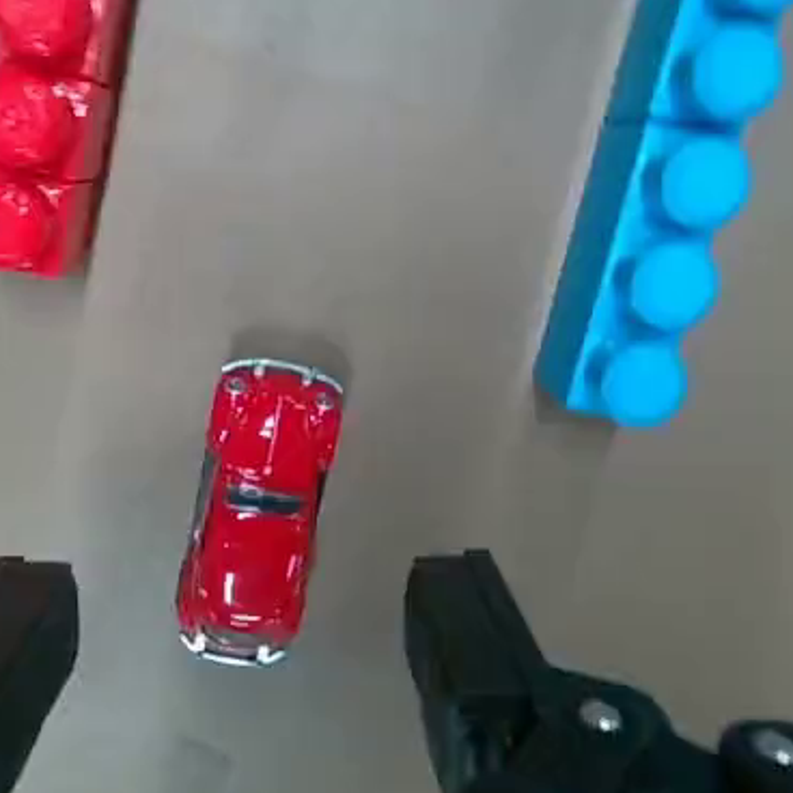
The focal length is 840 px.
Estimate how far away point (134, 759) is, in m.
0.33
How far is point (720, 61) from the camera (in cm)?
23.7
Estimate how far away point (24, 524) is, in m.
0.31
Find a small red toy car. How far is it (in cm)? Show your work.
Pixel: (274, 419)
Opposite edges: (198, 501), (316, 525)
Size in the image = √((316 − 198)² + (525 − 501)²) = 120 px
Actual size ≈ 4.2 cm
Distance = focal length × actual size / size in the image = 840 × 4.2 / 120 = 29.4 cm
